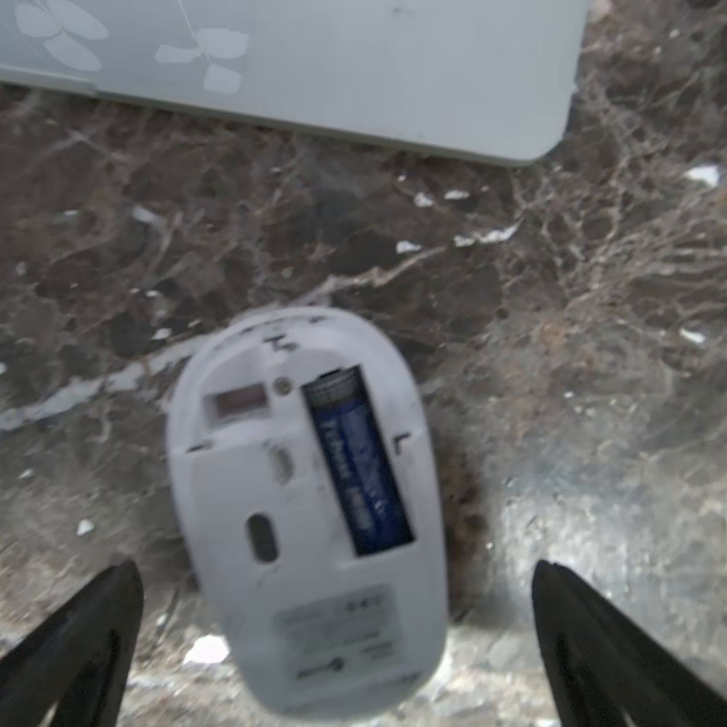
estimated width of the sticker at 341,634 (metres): 0.03
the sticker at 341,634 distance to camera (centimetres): 9
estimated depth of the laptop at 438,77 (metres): 0.11
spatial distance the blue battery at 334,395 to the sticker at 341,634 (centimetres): 5
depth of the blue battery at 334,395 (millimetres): 91
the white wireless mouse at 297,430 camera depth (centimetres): 9
